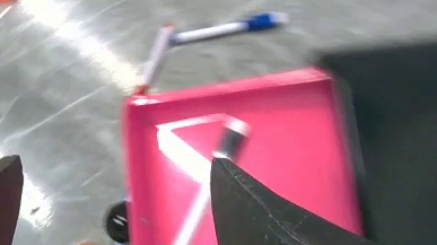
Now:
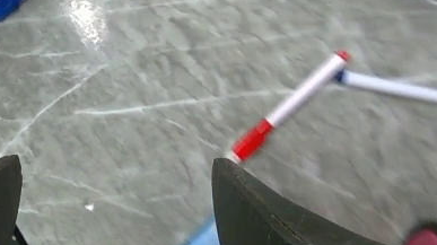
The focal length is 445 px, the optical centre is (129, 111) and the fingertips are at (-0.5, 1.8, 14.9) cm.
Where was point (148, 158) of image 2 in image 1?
[70, 151]
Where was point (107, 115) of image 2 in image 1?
[31, 131]
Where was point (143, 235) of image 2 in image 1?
[88, 216]
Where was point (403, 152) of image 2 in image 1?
[238, 72]
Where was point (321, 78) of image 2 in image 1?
[162, 45]
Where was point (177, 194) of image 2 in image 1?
[103, 170]
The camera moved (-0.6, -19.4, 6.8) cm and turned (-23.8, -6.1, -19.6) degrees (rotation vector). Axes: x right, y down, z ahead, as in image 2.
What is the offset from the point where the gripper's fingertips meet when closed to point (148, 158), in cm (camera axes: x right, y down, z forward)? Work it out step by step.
Match in image 1: (70, 151)
Lens distortion: small
Without the rotation = (70, 151) rotated by (23.8, 6.1, 19.6) degrees = (138, -51)
Disparity in y = -51 - 158 = -209 px
Pixels from centre = -51 - 111 = -162 px
Depth = (focal length * move down - pixels from centre * move ahead) / disparity = (445 * (-19.4) - (-162) * 6.8) / (-209) = (-8633 - (-1101.6)) / (-209) = -7531.4 / (-209) = 36.0 cm
Right of the camera = (x - centre x) * depth / focal length = (148 - 129) * 36.0 / 445 = 1.5 cm
Down from the camera = (y - centre y) * depth / focal length = (158 - 111) * 36.0 / 445 = 3.8 cm
From the fingertips = (right, down, depth) - fingertips = (1.5, 3.8, 36.0) - (-0.5, 1.8, 14.9) = (2.0, 2.0, 21.1) cm
Between the fingers? no
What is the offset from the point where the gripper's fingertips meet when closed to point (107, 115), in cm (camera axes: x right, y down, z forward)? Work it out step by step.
Match in image 1: (31, 131)
Lens distortion: small
Without the rotation = (31, 131) rotated by (23.8, 6.1, 19.6) degrees = (105, -86)
Disparity in y = -86 - 115 = -201 px
Pixels from centre = -86 - 111 = -197 px
Depth = (focal length * move down - pixels from centre * move ahead) / disparity = (445 * (-19.4) - (-197) * 6.8) / (-201) = (-8633 - (-1339.6)) / (-201) = -7293.4 / (-201) = 36.3 cm
Right of the camera = (x - centre x) * depth / focal length = (107 - 129) * 36.3 / 445 = -1.8 cm
Down from the camera = (y - centre y) * depth / focal length = (115 - 111) * 36.3 / 445 = 0.3 cm
From the fingertips = (right, down, depth) - fingertips = (-1.8, 0.3, 36.3) - (-0.5, 1.8, 14.9) = (-1.3, -1.5, 21.4) cm
Between the fingers? no
